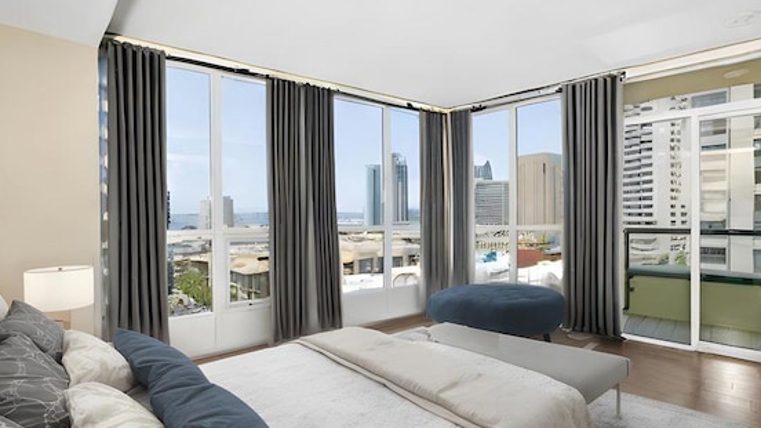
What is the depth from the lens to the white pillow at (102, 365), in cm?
160.8
